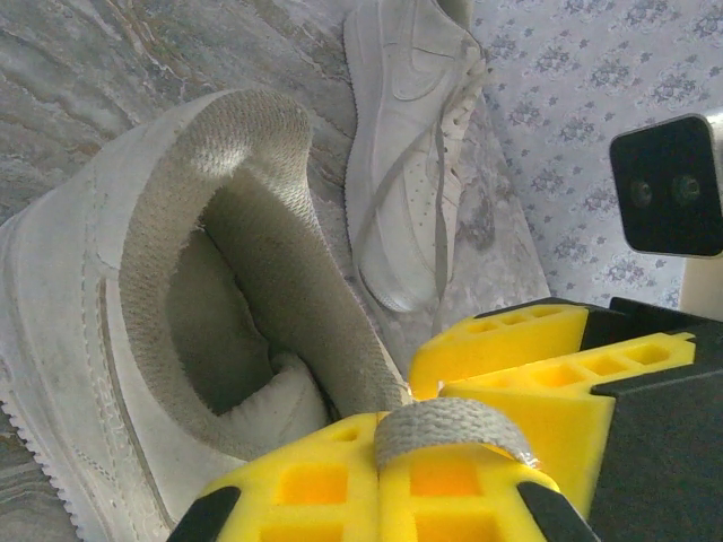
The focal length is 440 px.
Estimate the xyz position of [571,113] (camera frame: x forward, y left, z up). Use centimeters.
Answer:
(68.2, -31.6, 24.5)

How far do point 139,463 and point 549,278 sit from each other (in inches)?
28.84

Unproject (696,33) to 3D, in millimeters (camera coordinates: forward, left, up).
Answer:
(584, -438, 317)

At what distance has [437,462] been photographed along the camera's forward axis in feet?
0.23

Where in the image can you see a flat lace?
(452, 427)

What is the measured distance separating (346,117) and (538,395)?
30.0cm

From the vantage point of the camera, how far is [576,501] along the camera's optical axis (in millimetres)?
92

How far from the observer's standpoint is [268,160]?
0.11 m

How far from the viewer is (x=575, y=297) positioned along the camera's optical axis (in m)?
0.72

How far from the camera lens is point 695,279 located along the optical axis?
0.14m

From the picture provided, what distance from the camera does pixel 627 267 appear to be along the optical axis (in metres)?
0.68

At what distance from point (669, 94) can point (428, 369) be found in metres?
0.68

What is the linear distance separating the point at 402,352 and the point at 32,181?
23.8 centimetres

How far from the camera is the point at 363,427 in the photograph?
0.271 ft

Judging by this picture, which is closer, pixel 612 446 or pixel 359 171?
pixel 612 446

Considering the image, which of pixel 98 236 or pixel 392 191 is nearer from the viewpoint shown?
pixel 98 236

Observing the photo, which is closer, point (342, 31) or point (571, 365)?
point (571, 365)

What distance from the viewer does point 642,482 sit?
0.09m
